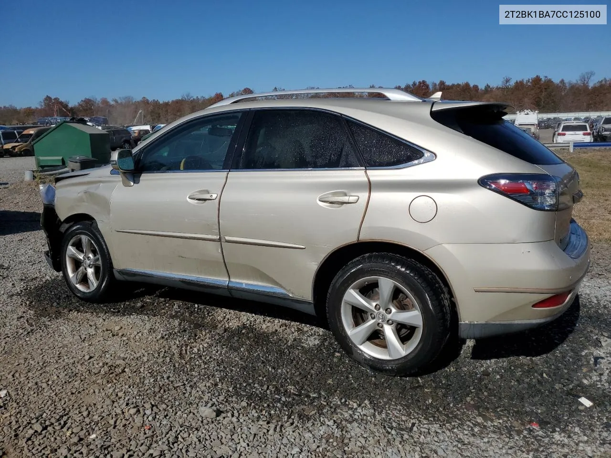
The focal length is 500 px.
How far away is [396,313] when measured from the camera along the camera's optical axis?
3041mm

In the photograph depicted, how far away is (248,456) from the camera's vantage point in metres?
2.46

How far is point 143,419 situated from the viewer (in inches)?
108

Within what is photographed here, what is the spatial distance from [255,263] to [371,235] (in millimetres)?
921

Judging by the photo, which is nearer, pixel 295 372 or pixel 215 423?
pixel 215 423

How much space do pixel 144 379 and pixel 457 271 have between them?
2038 millimetres

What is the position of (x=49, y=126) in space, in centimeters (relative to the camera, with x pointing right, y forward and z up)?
(-2071, 4031, 832)

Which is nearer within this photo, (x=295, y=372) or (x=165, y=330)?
(x=295, y=372)

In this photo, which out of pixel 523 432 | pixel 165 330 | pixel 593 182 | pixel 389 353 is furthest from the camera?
pixel 593 182

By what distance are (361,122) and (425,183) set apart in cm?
64

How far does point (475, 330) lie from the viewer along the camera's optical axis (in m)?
2.89

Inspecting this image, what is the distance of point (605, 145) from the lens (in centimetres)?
2003

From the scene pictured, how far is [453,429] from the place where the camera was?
2635 mm

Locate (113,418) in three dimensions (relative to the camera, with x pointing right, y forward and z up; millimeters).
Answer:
(-1062, 2756, -1049)

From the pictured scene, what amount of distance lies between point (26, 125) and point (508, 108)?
156 ft

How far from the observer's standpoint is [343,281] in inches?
124

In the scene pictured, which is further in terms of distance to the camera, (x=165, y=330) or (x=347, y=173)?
(x=165, y=330)

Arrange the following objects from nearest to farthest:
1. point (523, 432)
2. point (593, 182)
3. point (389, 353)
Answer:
point (523, 432) < point (389, 353) < point (593, 182)

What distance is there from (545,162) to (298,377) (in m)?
2.01

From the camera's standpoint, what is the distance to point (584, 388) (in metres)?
2.98

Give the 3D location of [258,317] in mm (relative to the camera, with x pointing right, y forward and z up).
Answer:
(-393, 4129, -737)

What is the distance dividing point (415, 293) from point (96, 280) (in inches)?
115

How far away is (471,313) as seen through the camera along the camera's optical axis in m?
2.86
